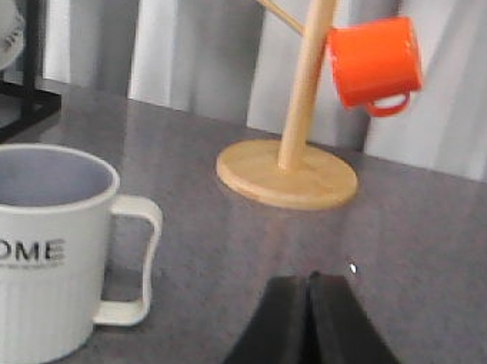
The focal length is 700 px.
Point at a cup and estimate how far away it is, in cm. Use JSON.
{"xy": [26, 320], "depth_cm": 36.2}
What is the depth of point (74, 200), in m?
0.403
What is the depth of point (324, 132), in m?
0.753
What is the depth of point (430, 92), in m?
0.708
